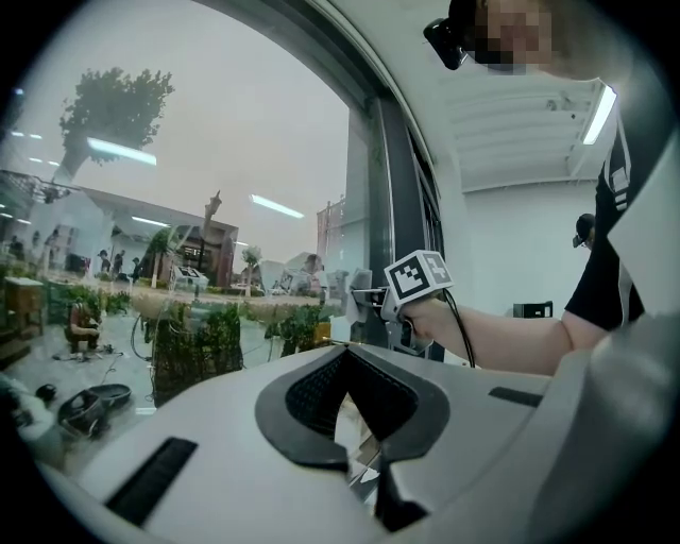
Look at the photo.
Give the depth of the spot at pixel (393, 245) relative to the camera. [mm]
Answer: 606
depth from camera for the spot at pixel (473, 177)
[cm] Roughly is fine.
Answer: 170
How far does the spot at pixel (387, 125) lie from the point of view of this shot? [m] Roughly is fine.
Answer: 0.71
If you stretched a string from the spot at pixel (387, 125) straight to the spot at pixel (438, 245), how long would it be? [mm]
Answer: 997
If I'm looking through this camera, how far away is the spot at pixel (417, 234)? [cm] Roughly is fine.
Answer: 57
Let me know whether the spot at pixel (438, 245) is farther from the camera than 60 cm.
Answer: Yes.
